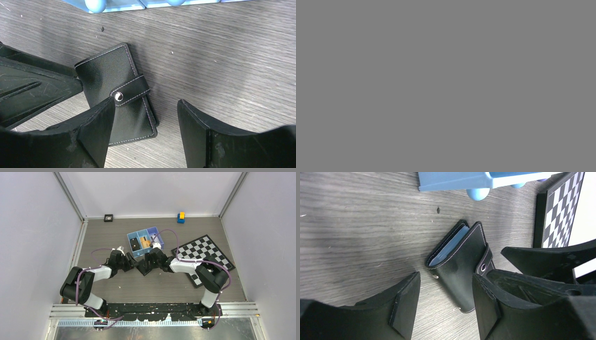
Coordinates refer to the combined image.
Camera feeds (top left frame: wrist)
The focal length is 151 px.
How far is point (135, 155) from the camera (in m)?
0.19
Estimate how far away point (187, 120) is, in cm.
11.1
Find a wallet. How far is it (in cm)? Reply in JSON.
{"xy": [115, 87], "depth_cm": 16.3}
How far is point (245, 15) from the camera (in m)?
0.14
